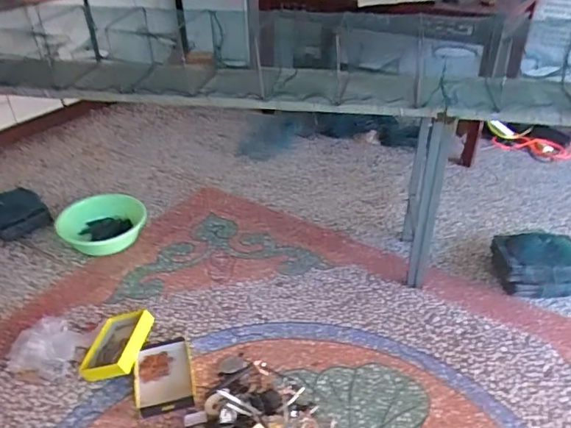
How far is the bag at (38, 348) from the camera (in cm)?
145.3
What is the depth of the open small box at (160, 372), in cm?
141.9
